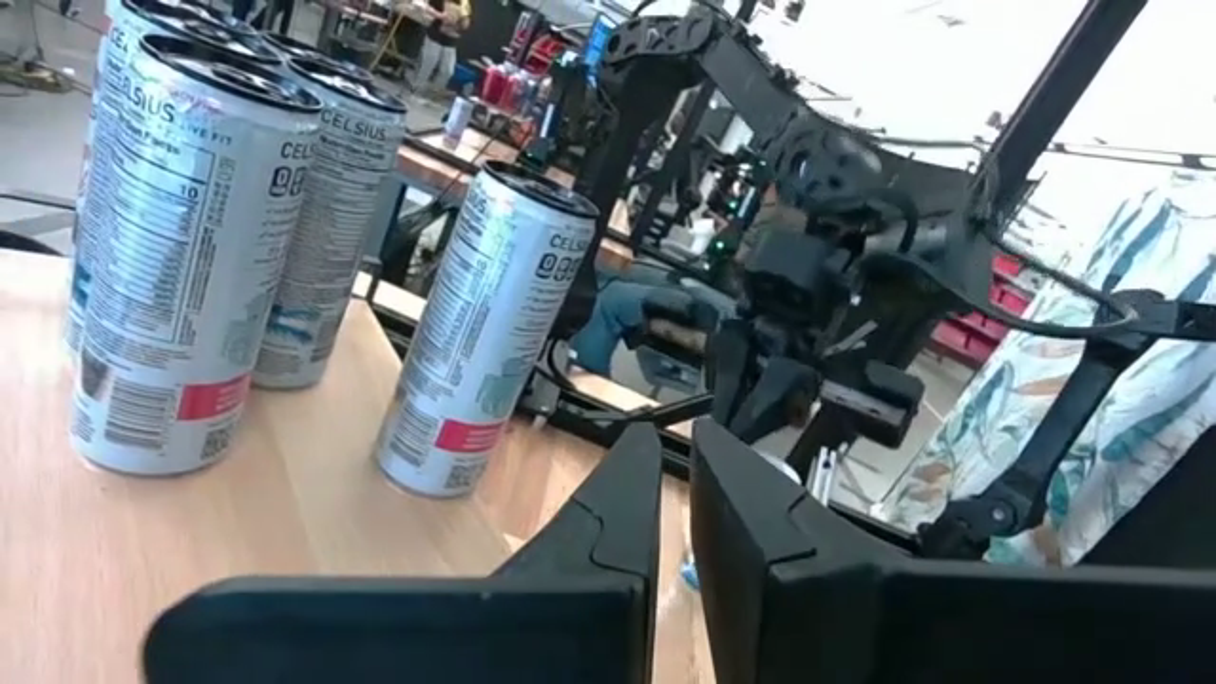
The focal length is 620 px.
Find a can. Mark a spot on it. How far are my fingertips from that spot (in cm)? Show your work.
Where the fingertips would meet: at (669, 454), depth ≈ 11.0 cm
Can: at (200, 179), depth ≈ 19.4 cm
Ahead = object depth − fingertip depth = 19.4 − 11.0 = 8.4 cm
Right of the fingertips ≈ -14.1 cm
Down from the fingertips ≈ -7.2 cm
Straight-line distance = √(ahead² + right² + down²) = √(8.4² + (-14.1)² + (-7.2)²) = 17.9 cm
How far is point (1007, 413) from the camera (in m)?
2.36
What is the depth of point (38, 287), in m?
0.31
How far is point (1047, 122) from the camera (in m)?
0.58
